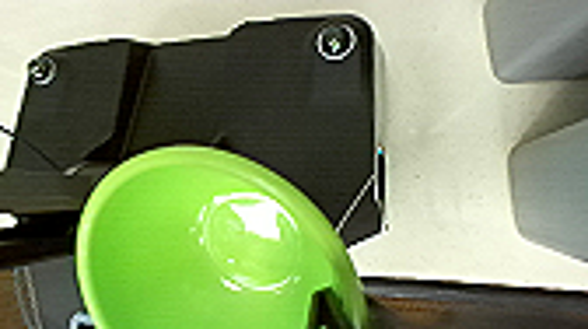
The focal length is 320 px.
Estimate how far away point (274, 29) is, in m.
0.491
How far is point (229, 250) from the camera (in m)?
0.160
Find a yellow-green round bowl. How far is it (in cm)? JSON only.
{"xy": [218, 253], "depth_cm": 16.1}
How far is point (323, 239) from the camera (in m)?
0.115
